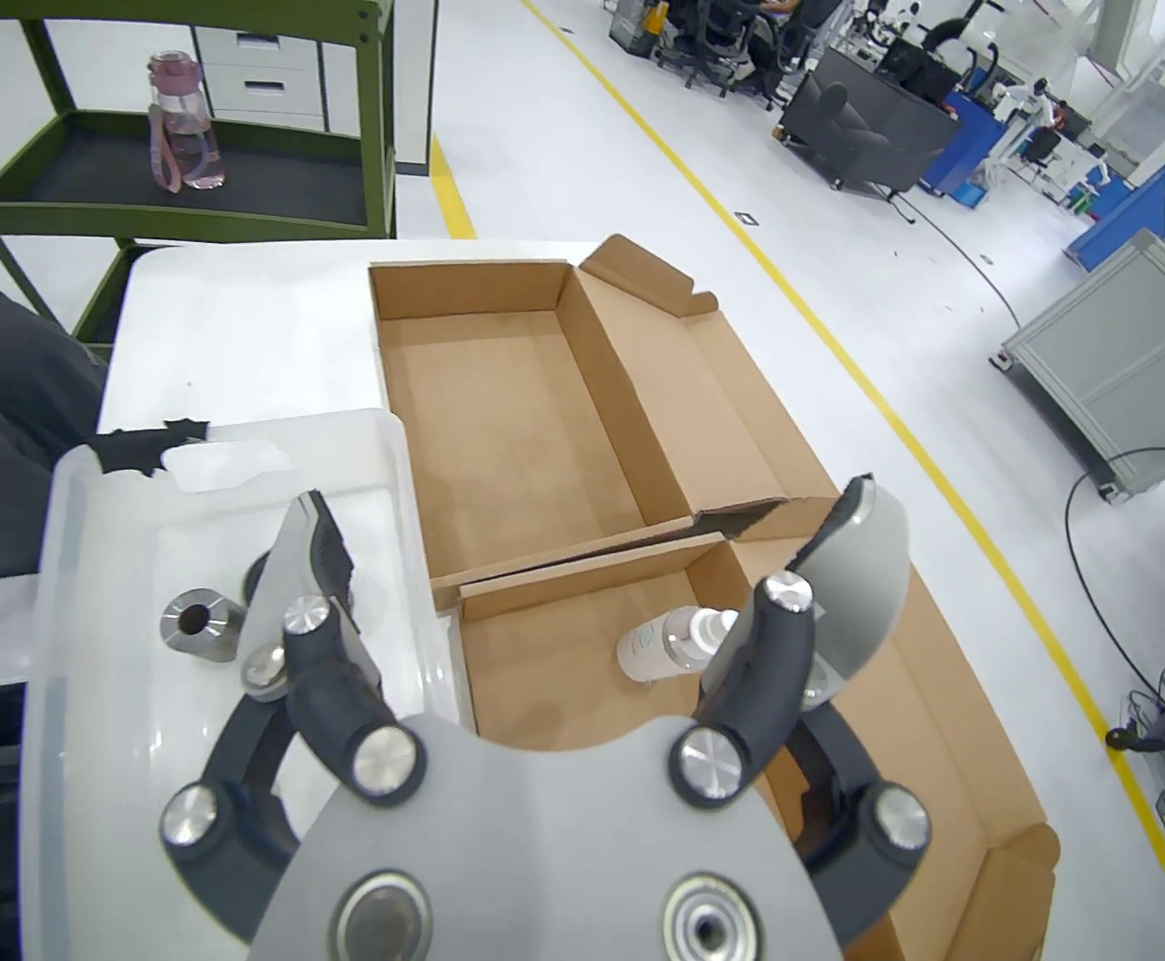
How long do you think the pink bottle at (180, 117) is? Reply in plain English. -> 221mm or so.
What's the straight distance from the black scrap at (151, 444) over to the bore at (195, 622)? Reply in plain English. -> About 113mm apart.
